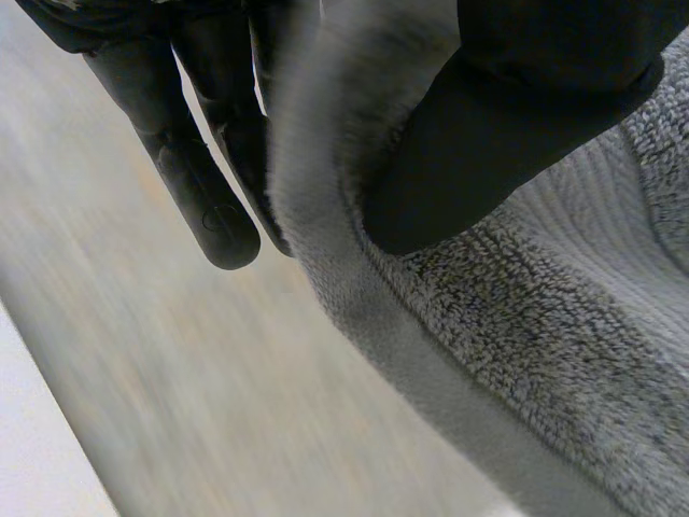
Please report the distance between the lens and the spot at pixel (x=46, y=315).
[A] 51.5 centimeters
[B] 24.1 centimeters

A

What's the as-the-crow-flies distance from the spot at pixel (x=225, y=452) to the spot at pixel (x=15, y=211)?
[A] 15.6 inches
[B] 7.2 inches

A

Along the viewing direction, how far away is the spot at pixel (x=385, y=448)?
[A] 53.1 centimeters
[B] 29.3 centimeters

A

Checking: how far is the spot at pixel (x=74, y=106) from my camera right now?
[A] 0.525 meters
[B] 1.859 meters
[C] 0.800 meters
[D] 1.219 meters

A

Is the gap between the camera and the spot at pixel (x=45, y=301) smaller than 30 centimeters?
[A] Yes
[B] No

B

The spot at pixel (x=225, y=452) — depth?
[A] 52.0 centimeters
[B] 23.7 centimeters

A

